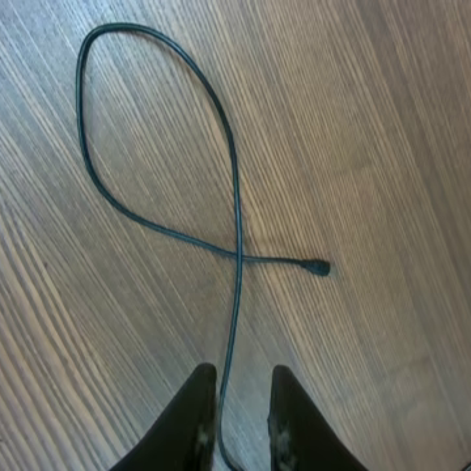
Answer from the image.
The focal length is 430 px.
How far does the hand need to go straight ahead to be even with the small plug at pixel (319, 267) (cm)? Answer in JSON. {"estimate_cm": 18.8}
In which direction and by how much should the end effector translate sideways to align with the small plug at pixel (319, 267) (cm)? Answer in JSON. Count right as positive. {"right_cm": 5.0}
